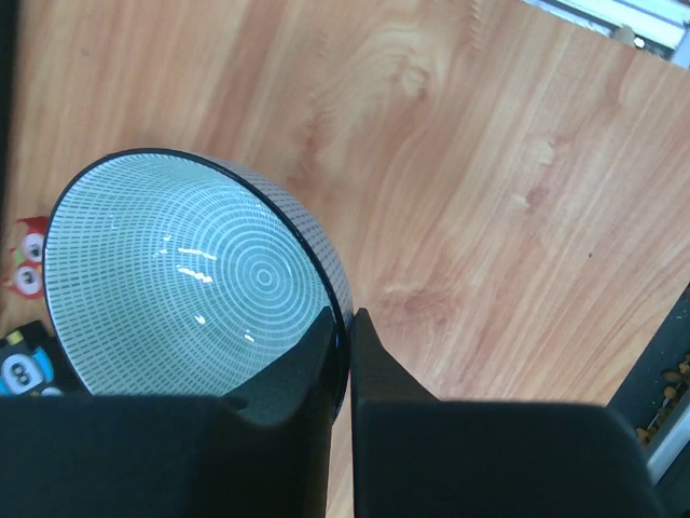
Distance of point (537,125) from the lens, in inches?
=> 8.7 inches.
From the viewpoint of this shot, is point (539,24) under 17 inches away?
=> Yes.
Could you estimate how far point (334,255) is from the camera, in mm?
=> 140 millimetres.
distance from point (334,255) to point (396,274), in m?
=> 0.119 metres.
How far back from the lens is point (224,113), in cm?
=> 26.0 centimetres.
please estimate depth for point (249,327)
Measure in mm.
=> 179 millimetres.
